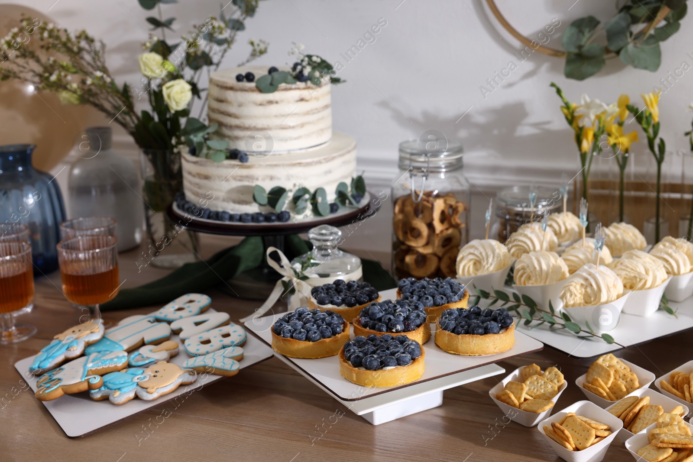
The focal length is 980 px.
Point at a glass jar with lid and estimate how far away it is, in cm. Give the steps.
Position in the image: (429, 208)
Opposite edges: (425, 276), (433, 135)
Span in the image = √((433 − 425)² + (276 − 135)²) = 141 px
True span ≈ 18.7 cm
Distance = focal length × true span ÷ span in the image = 980 × 18.7 ÷ 141 = 130.0 cm
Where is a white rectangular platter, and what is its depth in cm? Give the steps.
Position in the image: (360, 392)
Opposite edges: (245, 325), (540, 348)
Span in the image = √((540 − 245)² + (348 − 325)²) = 296 px
True span ≈ 30.6 cm
Distance = focal length × true span ÷ span in the image = 980 × 30.6 ÷ 296 = 101.3 cm
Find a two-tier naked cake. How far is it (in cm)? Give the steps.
Position in the image: (269, 143)
Opposite edges: (183, 163), (351, 136)
Span in the image = √((351 − 183)² + (163 − 136)²) = 170 px
True span ≈ 22.1 cm
Distance = focal length × true span ÷ span in the image = 980 × 22.1 ÷ 170 = 127.4 cm
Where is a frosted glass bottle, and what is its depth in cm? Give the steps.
Position in the image: (106, 186)
Opposite edges: (86, 129), (131, 249)
Span in the image = √((131 − 86)² + (249 − 129)²) = 128 px
True span ≈ 19.5 cm
Distance = focal length × true span ÷ span in the image = 980 × 19.5 ÷ 128 = 149.3 cm
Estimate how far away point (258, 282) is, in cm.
139.8
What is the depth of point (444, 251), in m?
1.29
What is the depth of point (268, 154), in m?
1.27
